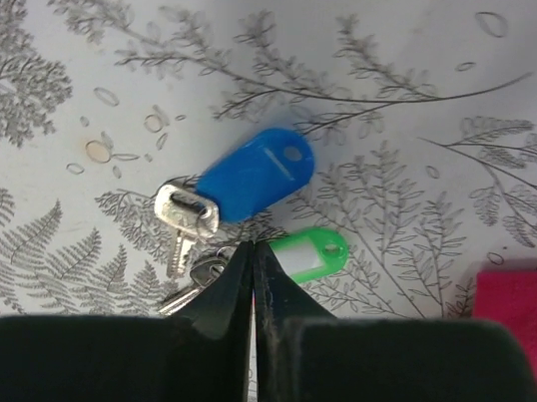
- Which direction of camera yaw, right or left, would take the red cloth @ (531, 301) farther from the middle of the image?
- left
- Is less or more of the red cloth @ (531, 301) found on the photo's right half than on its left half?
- more
